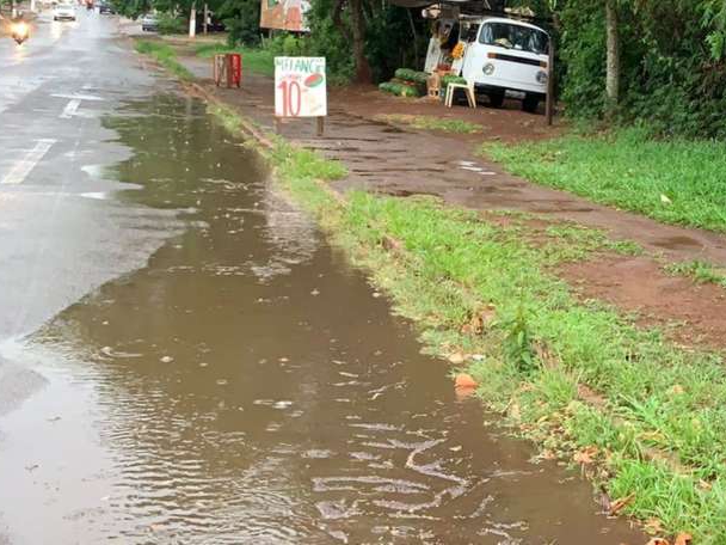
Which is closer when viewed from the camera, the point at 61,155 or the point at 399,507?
the point at 399,507

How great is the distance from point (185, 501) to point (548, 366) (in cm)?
235

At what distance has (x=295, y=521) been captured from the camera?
4150 mm

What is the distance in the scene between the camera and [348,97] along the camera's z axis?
87.1 ft

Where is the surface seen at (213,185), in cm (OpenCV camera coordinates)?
(-185, -107, 1232)

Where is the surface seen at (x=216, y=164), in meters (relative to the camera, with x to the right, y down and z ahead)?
(-2.07, -1.53, 14.14)

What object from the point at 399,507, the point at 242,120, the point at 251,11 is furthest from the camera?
the point at 251,11

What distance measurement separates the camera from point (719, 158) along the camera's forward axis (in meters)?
13.0

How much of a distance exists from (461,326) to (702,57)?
33.6ft

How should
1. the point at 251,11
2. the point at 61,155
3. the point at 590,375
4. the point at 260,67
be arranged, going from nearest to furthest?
the point at 590,375
the point at 61,155
the point at 260,67
the point at 251,11

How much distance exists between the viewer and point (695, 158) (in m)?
13.1

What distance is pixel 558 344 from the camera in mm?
5932

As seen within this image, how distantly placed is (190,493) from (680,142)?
38.9 ft

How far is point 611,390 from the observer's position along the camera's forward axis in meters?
5.37

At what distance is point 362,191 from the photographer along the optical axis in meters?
11.4

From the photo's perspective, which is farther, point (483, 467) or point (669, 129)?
point (669, 129)

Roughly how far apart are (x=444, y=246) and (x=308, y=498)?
14.8 feet

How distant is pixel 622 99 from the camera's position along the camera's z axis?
18.0m

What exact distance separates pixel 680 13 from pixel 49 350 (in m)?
11.1

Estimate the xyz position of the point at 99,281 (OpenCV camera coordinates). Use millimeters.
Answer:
(-2021, 69, 7674)

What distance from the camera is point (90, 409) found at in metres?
5.25

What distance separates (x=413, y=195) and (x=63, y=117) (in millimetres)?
9806
